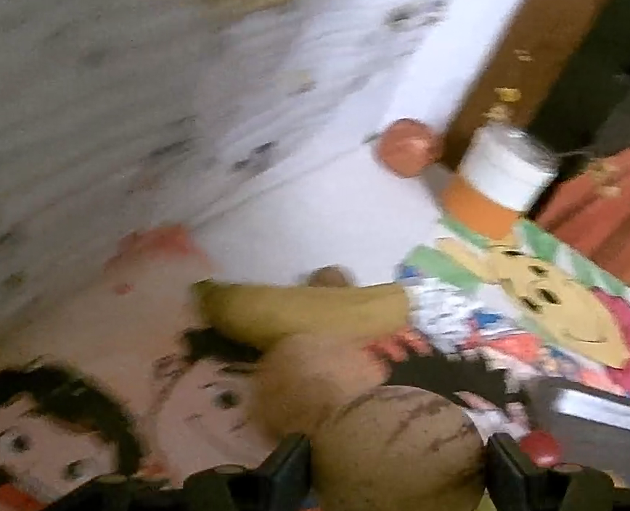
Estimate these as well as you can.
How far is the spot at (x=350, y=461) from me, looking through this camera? About 0.126m.
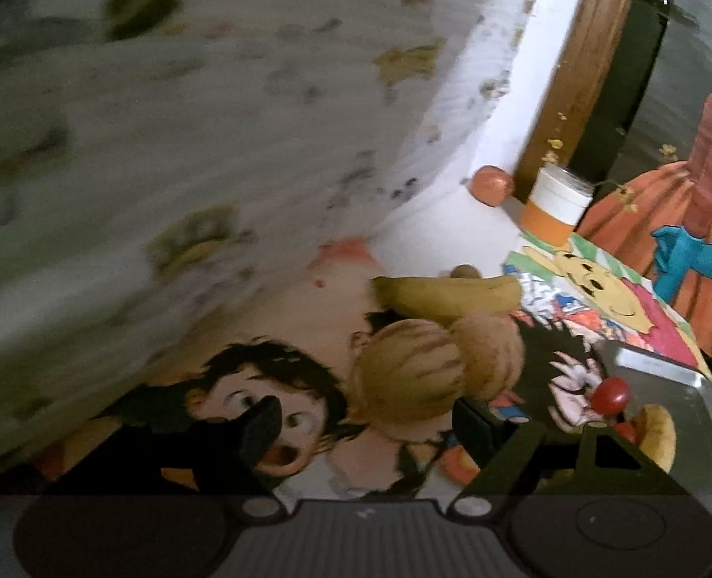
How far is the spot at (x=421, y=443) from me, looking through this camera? About 0.173m.
